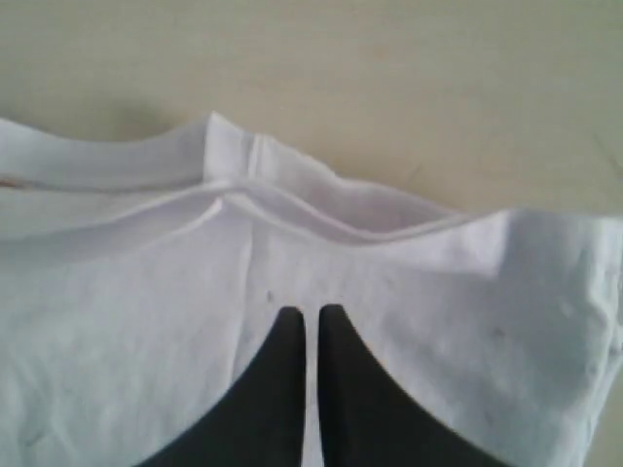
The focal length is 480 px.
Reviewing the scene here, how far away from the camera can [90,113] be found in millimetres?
204

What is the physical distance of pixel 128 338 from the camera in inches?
8.00

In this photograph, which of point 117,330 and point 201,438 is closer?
point 201,438

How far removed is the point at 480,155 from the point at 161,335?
14.6cm

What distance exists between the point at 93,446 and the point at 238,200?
0.406ft

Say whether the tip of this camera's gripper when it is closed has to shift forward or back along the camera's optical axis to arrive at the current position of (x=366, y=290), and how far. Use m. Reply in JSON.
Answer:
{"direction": "forward", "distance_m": 0.068}

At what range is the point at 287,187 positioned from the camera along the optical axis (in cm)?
19.1

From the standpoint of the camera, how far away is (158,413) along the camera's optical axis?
0.661 ft

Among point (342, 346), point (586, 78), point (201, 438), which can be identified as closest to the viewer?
point (201, 438)

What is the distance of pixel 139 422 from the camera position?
0.666ft

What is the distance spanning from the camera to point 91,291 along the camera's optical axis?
206 mm

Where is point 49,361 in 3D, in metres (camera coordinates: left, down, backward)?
(0.113, 0.065, -0.210)

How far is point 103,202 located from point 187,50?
2.84 inches

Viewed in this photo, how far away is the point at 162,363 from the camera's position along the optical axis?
0.200 metres

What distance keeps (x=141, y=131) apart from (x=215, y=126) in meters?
0.034

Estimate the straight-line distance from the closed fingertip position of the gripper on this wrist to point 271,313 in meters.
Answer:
0.076

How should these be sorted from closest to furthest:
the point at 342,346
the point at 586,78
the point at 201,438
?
the point at 201,438 < the point at 342,346 < the point at 586,78

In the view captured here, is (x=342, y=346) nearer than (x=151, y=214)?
Yes

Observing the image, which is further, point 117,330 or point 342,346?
point 117,330

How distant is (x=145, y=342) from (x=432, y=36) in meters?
0.168

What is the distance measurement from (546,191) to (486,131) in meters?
0.030

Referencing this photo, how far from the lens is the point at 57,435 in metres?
0.211

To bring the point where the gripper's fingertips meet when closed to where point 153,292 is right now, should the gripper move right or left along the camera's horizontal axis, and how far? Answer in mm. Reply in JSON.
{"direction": "left", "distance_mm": 67}

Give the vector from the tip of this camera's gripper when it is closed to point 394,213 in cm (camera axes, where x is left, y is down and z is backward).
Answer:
(-3.1, -3.3, -6.5)

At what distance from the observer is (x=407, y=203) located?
0.184 meters

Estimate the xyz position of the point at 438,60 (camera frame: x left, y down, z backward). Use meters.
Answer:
(-0.048, -0.057, -0.181)

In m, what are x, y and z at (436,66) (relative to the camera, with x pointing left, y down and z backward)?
(-0.048, -0.055, -0.181)
